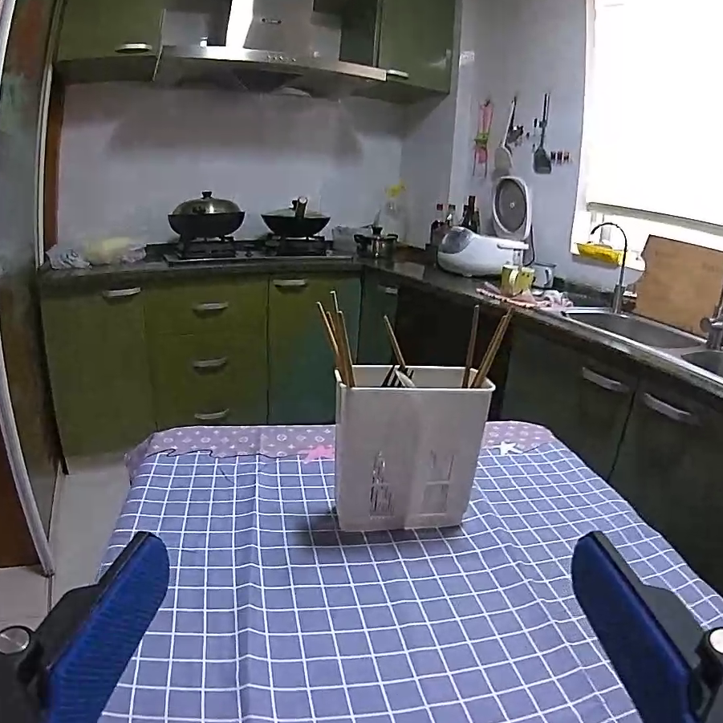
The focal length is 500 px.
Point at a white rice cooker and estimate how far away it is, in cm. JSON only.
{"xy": [482, 249], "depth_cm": 169.7}
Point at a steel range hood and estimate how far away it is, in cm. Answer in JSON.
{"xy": [270, 49], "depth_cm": 165.2}
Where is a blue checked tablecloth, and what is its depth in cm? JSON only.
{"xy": [374, 679], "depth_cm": 32.1}
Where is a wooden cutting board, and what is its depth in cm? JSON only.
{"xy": [691, 278], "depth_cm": 124.6}
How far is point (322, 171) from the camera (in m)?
2.271
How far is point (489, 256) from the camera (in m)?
1.701
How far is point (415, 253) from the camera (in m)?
2.255
